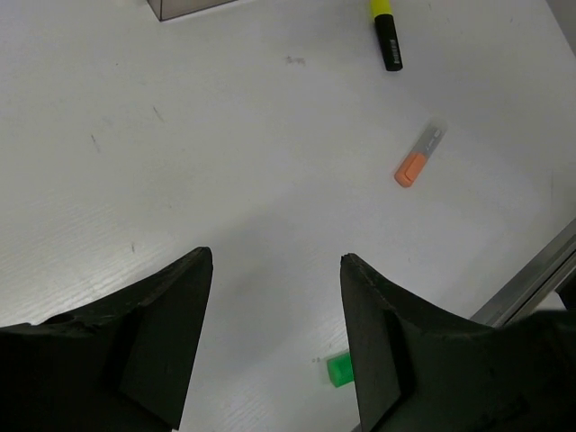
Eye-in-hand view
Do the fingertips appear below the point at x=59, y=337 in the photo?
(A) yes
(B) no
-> B
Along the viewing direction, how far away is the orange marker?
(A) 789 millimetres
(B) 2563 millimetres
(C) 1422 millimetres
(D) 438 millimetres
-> D
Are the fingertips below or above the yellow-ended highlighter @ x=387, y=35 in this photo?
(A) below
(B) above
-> A
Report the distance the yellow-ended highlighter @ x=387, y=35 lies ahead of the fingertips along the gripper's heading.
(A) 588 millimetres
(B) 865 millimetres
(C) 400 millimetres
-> C
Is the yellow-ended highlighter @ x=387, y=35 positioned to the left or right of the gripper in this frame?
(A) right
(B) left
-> A
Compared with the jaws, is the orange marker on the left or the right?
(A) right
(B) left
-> A
